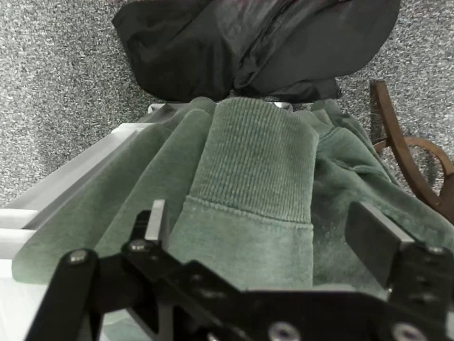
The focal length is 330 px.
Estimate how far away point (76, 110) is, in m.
0.95
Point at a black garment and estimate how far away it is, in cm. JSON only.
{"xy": [264, 48], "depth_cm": 66.4}
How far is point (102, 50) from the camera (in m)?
0.89
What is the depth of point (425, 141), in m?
0.82
